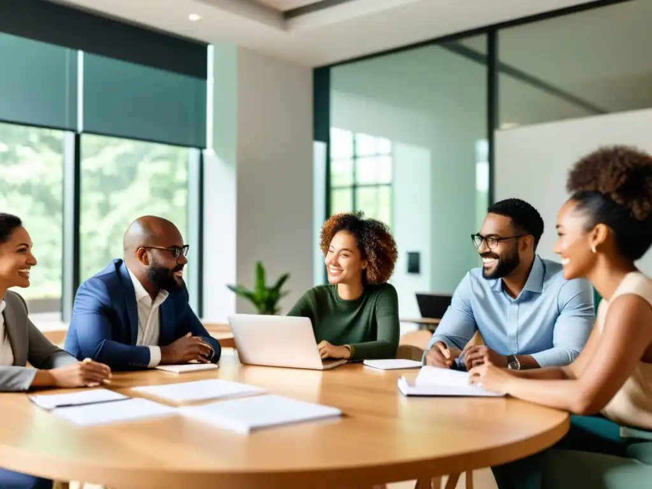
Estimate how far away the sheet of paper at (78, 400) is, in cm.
175.9
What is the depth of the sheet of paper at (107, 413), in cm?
160.9
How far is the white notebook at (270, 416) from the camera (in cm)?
158.9
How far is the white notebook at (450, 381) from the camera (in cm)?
195.6
